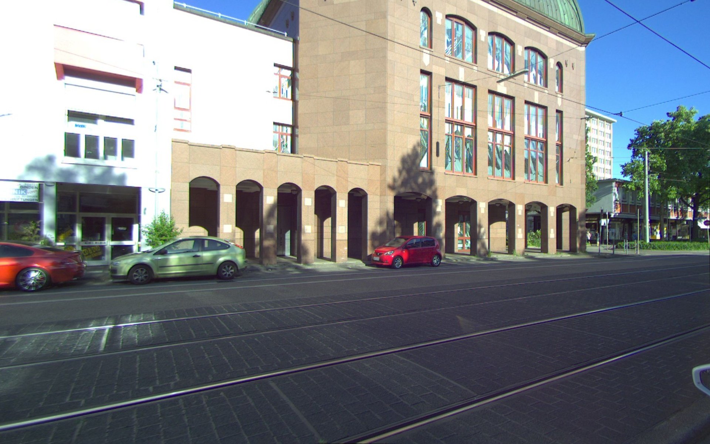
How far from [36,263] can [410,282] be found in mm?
10801

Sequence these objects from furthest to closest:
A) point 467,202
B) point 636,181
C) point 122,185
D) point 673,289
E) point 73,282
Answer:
1. point 636,181
2. point 467,202
3. point 122,185
4. point 73,282
5. point 673,289

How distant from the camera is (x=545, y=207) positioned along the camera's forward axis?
87.5ft

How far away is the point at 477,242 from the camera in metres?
22.8

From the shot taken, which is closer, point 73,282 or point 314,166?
point 73,282

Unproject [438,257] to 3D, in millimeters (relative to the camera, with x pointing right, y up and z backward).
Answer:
(3953, -1547, -17926)

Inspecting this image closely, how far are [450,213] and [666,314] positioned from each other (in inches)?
767

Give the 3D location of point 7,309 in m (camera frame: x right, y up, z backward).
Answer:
(-8.47, -1.96, -8.81)

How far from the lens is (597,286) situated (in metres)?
10.1

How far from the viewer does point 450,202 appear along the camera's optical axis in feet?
85.0

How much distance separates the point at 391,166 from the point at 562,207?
21016mm

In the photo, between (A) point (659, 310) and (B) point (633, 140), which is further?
(B) point (633, 140)

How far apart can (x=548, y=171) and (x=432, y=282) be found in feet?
64.7

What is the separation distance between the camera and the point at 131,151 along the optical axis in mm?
15719

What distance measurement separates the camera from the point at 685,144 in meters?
41.7

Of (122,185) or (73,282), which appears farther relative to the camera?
(122,185)

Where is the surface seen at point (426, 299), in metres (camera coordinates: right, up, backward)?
(1.56, -1.63, -8.23)

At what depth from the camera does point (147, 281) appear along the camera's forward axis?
11.6 m

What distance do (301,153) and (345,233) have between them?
17.2 feet

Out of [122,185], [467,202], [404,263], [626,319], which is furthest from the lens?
[467,202]

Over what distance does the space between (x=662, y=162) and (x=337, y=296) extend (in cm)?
5179

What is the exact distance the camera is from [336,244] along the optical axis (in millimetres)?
17744

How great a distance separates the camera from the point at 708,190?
4755 cm
